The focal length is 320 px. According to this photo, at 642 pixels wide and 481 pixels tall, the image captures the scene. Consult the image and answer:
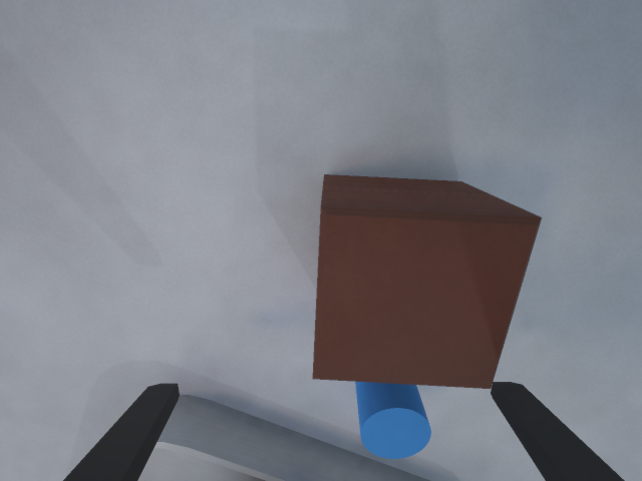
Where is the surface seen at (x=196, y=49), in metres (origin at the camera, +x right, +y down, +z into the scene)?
(-0.034, -0.053, 0.088)

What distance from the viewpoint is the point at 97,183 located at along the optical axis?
102 millimetres

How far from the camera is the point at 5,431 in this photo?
0.466 feet

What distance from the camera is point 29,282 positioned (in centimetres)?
11.5

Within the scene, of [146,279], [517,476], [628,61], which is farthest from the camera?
[517,476]

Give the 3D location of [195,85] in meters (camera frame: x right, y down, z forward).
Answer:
(-0.036, -0.044, 0.091)

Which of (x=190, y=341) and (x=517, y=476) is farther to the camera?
(x=517, y=476)

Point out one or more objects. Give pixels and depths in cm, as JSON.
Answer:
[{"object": "cap", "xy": [391, 419], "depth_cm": 9.8}, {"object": "block", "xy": [416, 281], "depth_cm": 6.4}]

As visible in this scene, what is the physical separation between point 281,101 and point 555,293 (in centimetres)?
11.1

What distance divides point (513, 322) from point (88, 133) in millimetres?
154

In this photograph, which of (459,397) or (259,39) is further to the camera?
(459,397)

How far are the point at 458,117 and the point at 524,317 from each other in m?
0.075

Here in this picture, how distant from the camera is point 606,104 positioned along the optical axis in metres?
0.090

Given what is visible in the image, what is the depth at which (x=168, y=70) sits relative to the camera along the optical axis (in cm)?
9.0

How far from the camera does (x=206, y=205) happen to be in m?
0.104

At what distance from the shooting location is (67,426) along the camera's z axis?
0.140 meters

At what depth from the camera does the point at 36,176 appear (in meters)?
0.102

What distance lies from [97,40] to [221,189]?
5.1 cm
